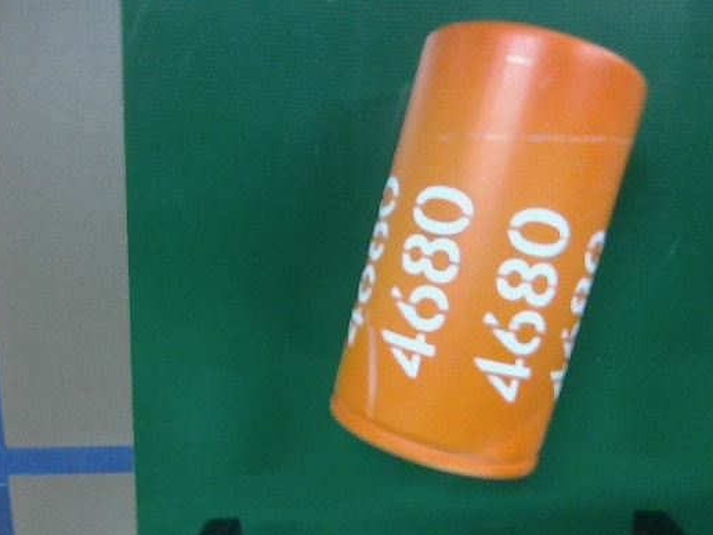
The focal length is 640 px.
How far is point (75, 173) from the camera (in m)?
0.216
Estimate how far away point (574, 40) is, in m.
0.116
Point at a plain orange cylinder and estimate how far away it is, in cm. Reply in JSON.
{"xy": [523, 119], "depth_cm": 11.7}
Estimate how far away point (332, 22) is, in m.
0.146
